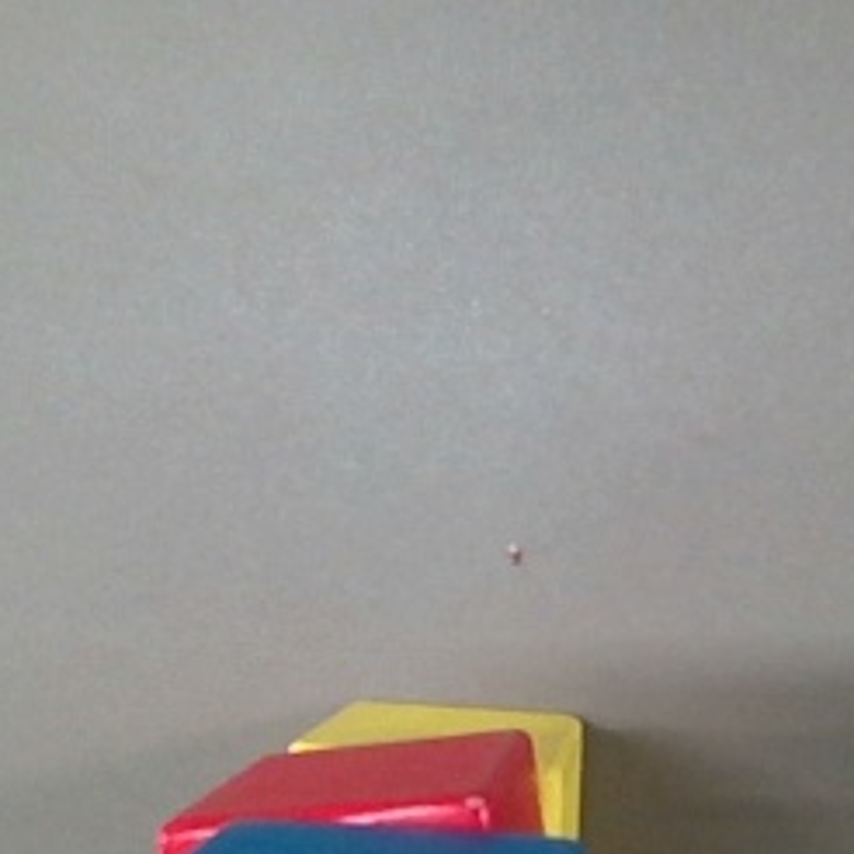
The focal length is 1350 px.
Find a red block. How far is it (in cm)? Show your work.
Position in the image: (453, 779)
Edge pixels: (184, 809), (537, 780)
Size in the image = √((537 - 184)² + (809 - 780)²) = 354 px
Physical size ≈ 5.2 cm
Depth = focal length · physical size / size in the image = 1350 · 5.2 / 354 = 19.8 cm
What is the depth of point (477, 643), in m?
0.280
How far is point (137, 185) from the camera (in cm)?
29.1
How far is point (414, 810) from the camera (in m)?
0.174
